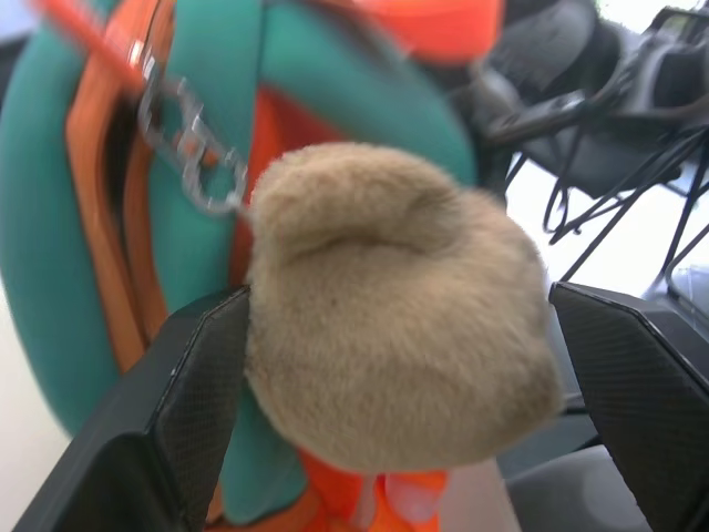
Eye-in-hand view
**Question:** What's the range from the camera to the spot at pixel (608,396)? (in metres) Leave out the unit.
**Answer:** 0.080

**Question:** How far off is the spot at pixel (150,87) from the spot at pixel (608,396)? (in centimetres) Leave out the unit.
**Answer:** 10.4

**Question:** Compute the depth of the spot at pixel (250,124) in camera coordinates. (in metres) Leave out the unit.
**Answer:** 0.091

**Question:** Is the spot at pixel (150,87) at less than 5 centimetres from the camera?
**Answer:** no

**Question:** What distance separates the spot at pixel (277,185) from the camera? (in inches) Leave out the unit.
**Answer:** 3.2

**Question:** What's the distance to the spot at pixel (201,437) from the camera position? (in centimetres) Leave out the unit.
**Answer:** 7.0

